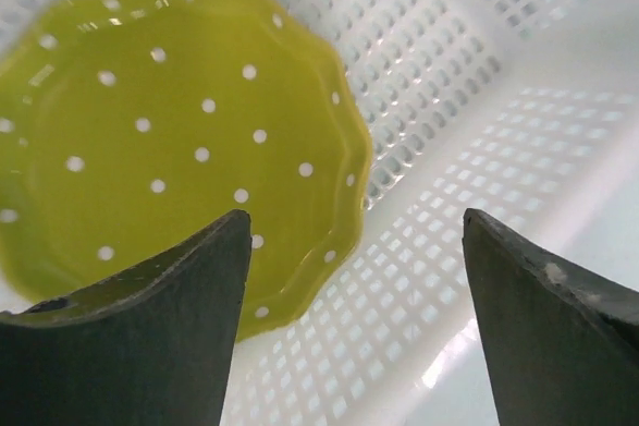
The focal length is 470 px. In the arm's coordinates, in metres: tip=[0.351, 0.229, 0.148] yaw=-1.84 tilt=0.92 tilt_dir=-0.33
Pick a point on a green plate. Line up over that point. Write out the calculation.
Green plate: pixel (170, 116)
Going straight down, the gripper lands at: (342, 205)
Gap right in the image: about -0.092 m
Gap up in the image: about 0.048 m
Image right, in the arm's axes = (cos(yaw), sin(yaw)) = (cos(-1.84), sin(-1.84)) = (-0.266, -0.964)
Image up, in the arm's axes = (-sin(yaw), cos(yaw)) = (0.964, -0.266)
Move = gap right * image right + gap up * image up = -0.092 * (-0.266, -0.964) + 0.048 * (0.964, -0.266) = (0.071, 0.076) m
New position = tip + move = (0.351, 0.229) + (0.071, 0.076) = (0.422, 0.305) m
Distance to move = sqrt(0.071^2 + 0.076^2) = 0.104 m
Lined up to begin with (within 0.02 m)? 0.104 >= 0.02, so no
